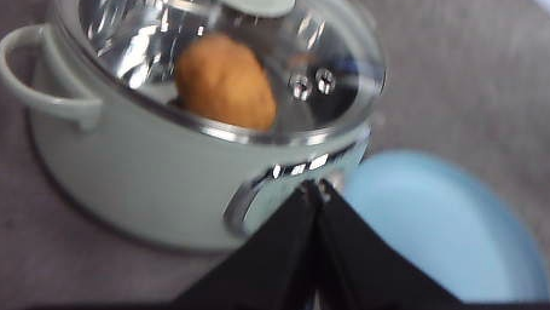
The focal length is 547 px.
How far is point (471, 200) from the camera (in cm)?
54.0
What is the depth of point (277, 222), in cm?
10.6
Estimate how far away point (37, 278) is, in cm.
34.4
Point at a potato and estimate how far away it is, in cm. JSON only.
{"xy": [227, 82], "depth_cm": 39.1}
